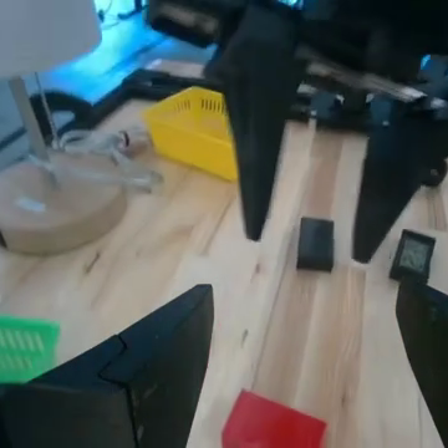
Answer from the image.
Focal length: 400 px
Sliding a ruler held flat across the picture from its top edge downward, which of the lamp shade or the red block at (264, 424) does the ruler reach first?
the lamp shade
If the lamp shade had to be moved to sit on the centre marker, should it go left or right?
right
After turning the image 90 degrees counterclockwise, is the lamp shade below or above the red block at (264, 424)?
below
